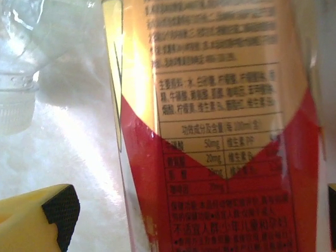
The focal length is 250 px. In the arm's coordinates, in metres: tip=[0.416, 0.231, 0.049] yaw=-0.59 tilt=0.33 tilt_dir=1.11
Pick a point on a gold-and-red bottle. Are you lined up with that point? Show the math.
Gold-and-red bottle: at (216, 106)
Spot straight below the gripper: (199, 196)
Offset right in the image ~ 0.005 m
Offset up in the image ~ 0.037 m
Image right, in the arm's axes = (cos(yaw), sin(yaw)) = (cos(-0.59), sin(-0.59)) = (0.831, -0.556)
Image up, in the arm's axes = (-sin(yaw), cos(yaw)) = (0.556, 0.831)
Move = offset right * image right + offset up * image up = 0.005 * (0.831, -0.556) + 0.037 * (0.556, 0.831) = (0.025, 0.028) m
Target = tip + move = (0.416, 0.231) + (0.025, 0.028) = (0.441, 0.259) m
Distance to move = sqrt(0.025**2 + 0.028**2) = 0.038 m
Lined up (within 0.02 m)? 0.038 >= 0.02, so no
